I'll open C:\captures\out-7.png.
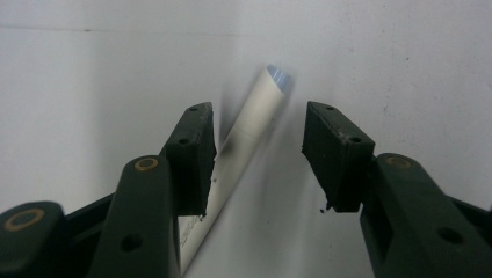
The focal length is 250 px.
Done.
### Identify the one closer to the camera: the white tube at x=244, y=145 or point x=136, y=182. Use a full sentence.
Comparing the white tube at x=244, y=145 with point x=136, y=182, the nearer to the camera is point x=136, y=182.

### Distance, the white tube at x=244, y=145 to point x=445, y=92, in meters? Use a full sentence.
Taking depth into account, the white tube at x=244, y=145 and point x=445, y=92 are 0.088 metres apart.

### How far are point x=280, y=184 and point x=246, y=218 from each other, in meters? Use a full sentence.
Taking depth into account, point x=280, y=184 and point x=246, y=218 are 0.025 metres apart.

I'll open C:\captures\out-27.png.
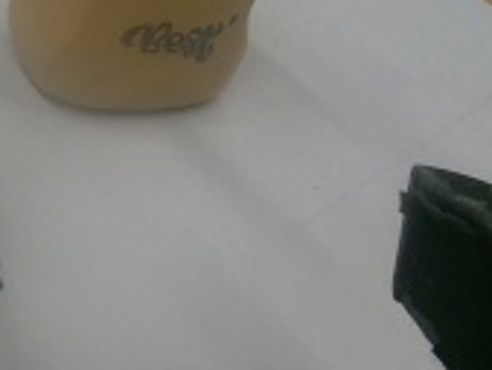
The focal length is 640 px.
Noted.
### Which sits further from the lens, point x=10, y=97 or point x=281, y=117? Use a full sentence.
Checking point x=281, y=117 against point x=10, y=97, the farther from the camera turns out to be point x=281, y=117.

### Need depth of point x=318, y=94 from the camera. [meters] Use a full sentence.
From the lens, point x=318, y=94 is about 0.272 metres away.

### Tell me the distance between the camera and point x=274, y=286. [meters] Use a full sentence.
Point x=274, y=286 lies at roughly 0.185 metres from the camera.

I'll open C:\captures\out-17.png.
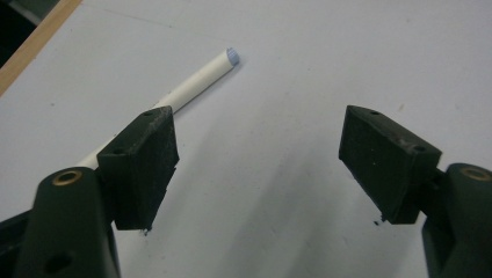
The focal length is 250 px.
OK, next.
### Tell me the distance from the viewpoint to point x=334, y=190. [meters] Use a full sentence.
Along the camera's viewing axis, point x=334, y=190 is 0.127 metres out.

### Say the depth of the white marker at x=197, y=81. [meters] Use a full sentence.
The distance between the camera and the white marker at x=197, y=81 comes out to 0.171 metres.

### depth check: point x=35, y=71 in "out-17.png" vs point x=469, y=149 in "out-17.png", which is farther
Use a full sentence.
Seen from the camera, of point x=35, y=71 in "out-17.png" and point x=469, y=149 in "out-17.png" the further one is point x=35, y=71 in "out-17.png".

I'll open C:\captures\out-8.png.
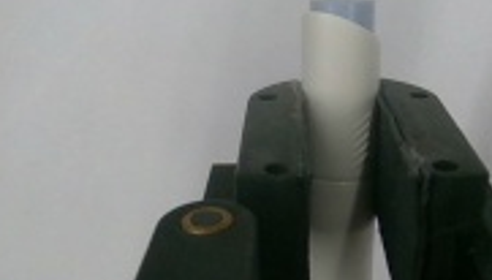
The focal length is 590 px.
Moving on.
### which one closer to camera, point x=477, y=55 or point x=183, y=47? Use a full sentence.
Measured from the camera, the closer of point x=477, y=55 and point x=183, y=47 is point x=477, y=55.

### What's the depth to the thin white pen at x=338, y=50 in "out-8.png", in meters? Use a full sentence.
Measured from the camera, the thin white pen at x=338, y=50 in "out-8.png" is 0.092 metres away.

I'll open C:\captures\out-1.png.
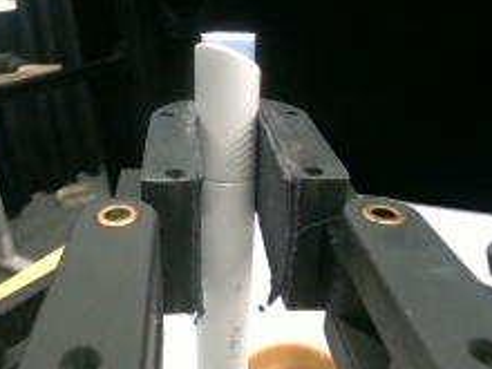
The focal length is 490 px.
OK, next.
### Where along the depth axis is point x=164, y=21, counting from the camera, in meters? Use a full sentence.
The distance from the camera to point x=164, y=21 is 1.388 metres.

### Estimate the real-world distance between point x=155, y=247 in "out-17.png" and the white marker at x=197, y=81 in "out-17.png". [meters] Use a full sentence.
The straight-line distance between point x=155, y=247 in "out-17.png" and the white marker at x=197, y=81 in "out-17.png" is 0.107 metres.

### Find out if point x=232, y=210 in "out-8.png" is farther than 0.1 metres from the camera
no

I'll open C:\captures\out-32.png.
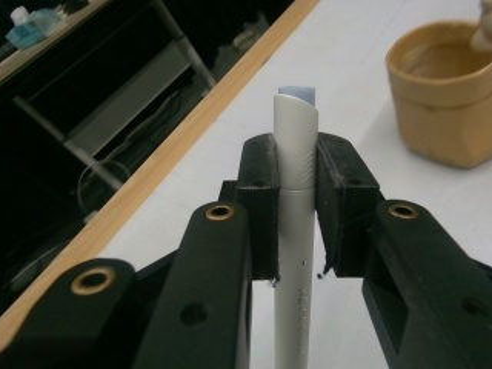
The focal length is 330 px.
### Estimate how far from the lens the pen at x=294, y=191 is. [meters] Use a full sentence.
From where the picture was taken, the pen at x=294, y=191 is about 0.098 metres away.

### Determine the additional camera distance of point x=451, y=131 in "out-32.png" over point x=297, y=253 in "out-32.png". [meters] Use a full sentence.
Along the optical axis, point x=451, y=131 in "out-32.png" lies beyond point x=297, y=253 in "out-32.png" by 0.104 metres.

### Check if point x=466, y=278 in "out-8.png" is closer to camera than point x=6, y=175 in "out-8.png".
yes

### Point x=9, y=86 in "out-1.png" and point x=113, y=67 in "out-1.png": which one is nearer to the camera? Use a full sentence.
Between point x=9, y=86 in "out-1.png" and point x=113, y=67 in "out-1.png", the one more in the foreground is point x=9, y=86 in "out-1.png".

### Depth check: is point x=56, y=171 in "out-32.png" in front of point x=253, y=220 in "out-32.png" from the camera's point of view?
no

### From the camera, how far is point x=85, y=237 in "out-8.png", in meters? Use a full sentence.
The picture puts point x=85, y=237 in "out-8.png" at a depth of 0.196 metres.

